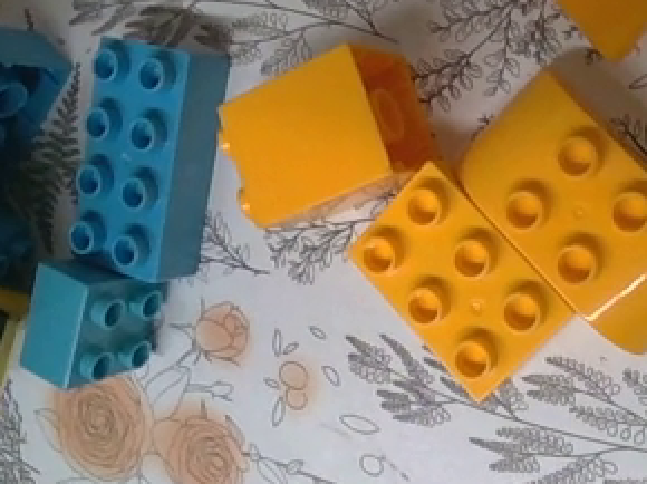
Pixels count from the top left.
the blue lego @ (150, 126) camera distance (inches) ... 9
